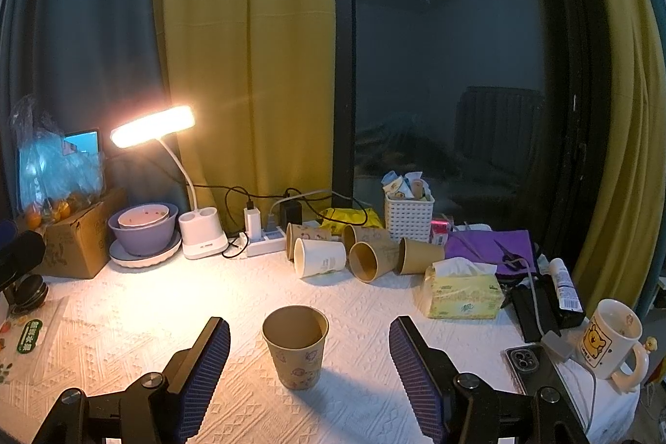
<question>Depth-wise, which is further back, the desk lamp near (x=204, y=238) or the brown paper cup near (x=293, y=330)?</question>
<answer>Of the desk lamp near (x=204, y=238) and the brown paper cup near (x=293, y=330), the one with the larger depth is the desk lamp.</answer>
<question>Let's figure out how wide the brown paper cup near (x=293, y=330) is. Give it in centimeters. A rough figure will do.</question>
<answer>The real width of the brown paper cup near (x=293, y=330) is roughly 6 centimeters.</answer>
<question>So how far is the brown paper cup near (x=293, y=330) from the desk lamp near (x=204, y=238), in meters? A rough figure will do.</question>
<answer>The direct distance between the brown paper cup near (x=293, y=330) and the desk lamp near (x=204, y=238) works out to 0.37 meters.</answer>
